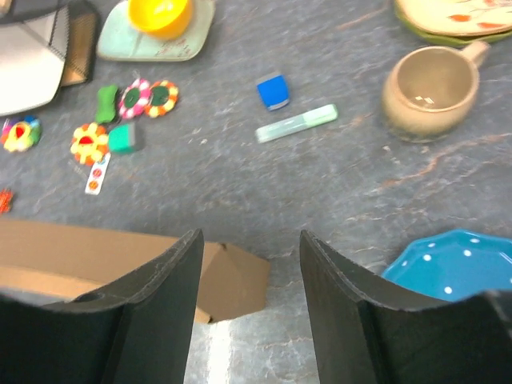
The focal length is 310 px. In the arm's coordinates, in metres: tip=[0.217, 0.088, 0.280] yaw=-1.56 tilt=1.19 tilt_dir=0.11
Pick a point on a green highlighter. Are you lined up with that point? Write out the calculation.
Green highlighter: pixel (322, 115)
Going straight down, the gripper lands at: (304, 271)
Offset right in the image: about 0.040 m
Offset up in the image: about 0.211 m
Image right, in the arm's axes = (cos(yaw), sin(yaw)) = (cos(-1.56), sin(-1.56)) = (0.011, -1.000)
Image up, in the arm's axes = (-sin(yaw), cos(yaw)) = (1.000, 0.011)
Move = offset right * image right + offset up * image up = 0.040 * (0.011, -1.000) + 0.211 * (1.000, 0.011) = (0.211, -0.038) m
Target = tip + move = (0.217, 0.088) + (0.211, -0.038) = (0.428, 0.050) m
Distance to move = sqrt(0.211^2 + (-0.038)^2) = 0.214 m
Lined up (within 0.02 m)? 0.214 >= 0.02, so no
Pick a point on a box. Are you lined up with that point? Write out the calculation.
Box: pixel (59, 268)
Going straight down, the gripper lands at: (304, 271)
Offset right in the image: about -0.185 m
Offset up in the image: about -0.005 m
Image right, in the arm's axes = (cos(yaw), sin(yaw)) = (cos(-1.56), sin(-1.56)) = (0.011, -1.000)
Image up, in the arm's axes = (-sin(yaw), cos(yaw)) = (1.000, 0.011)
Move = offset right * image right + offset up * image up = -0.185 * (0.011, -1.000) + (-0.005) * (1.000, 0.011) = (-0.007, 0.185) m
Target = tip + move = (0.217, 0.088) + (-0.007, 0.185) = (0.210, 0.273) m
Distance to move = sqrt((-0.007)^2 + 0.185^2) = 0.185 m
Lined up (within 0.02 m)? 0.185 >= 0.02, so no
